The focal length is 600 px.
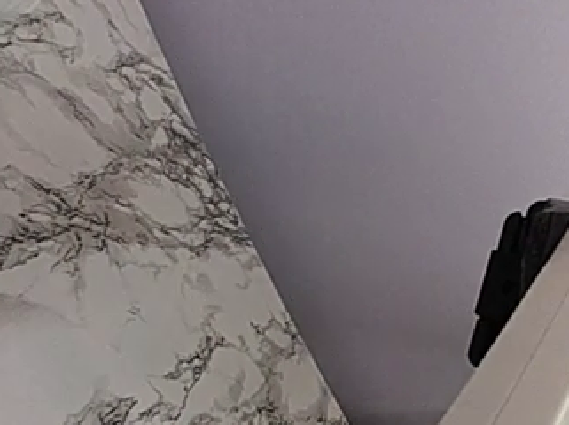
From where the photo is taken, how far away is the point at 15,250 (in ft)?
1.08

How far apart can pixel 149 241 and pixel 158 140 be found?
0.434 ft

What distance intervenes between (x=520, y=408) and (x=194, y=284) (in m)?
0.42

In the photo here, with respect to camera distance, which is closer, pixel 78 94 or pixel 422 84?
pixel 78 94

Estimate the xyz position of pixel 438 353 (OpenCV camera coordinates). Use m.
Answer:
(0.171, 0.157, 0.640)

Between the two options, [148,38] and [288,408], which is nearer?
[288,408]

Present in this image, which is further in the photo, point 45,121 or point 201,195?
point 201,195

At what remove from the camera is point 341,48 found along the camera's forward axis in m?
0.65

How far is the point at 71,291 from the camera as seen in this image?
357 mm

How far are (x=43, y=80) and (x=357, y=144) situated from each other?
0.35 metres

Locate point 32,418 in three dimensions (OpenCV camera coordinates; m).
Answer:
(-0.133, 0.100, 0.278)

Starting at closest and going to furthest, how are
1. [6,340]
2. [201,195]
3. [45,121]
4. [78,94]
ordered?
[6,340], [45,121], [78,94], [201,195]

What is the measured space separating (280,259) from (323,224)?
0.07m

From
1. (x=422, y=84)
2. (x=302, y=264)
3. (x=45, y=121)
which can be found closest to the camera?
(x=45, y=121)

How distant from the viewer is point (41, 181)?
0.38 metres

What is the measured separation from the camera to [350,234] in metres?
0.66

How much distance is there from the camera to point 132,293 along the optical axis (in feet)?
1.35

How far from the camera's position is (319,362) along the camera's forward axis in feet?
2.23

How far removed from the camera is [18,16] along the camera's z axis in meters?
0.43

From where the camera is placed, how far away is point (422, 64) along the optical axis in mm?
626

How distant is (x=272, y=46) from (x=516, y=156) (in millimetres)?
300

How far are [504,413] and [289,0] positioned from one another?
2.100 feet

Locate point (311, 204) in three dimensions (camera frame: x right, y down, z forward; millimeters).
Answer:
(30, -9, 671)
